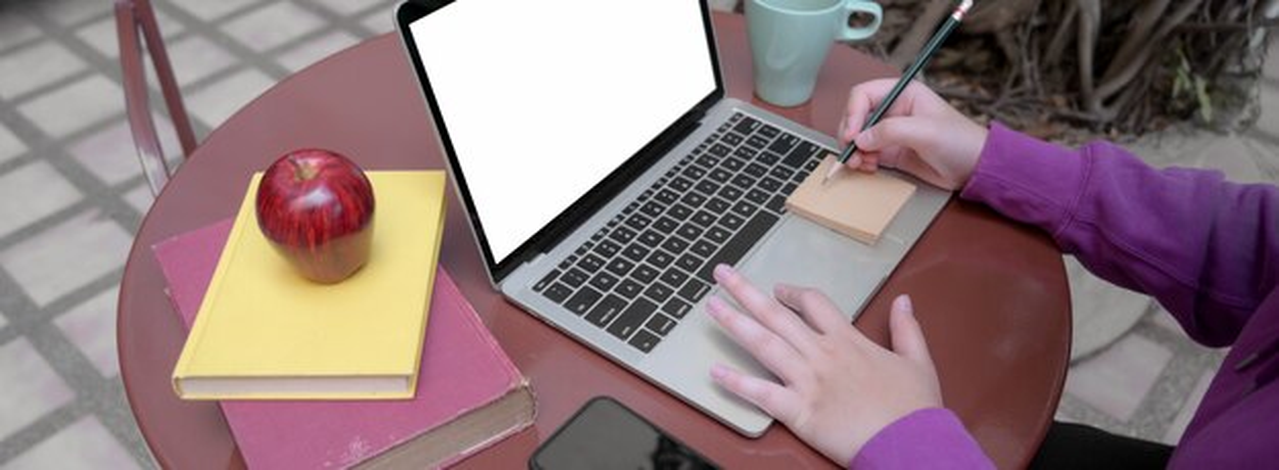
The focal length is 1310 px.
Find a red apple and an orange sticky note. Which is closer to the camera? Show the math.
Red apple: pixel (317, 213), depth ≈ 79.7 cm
Orange sticky note: pixel (850, 201), depth ≈ 92.3 cm
Comparison: 79.7 < 92.3
Closer: red apple
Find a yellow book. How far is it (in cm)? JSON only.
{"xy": [319, 317], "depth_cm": 80.1}
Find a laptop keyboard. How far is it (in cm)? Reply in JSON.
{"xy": [683, 231], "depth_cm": 90.6}
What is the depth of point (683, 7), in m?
0.995
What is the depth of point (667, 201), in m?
0.934
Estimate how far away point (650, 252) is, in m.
0.884
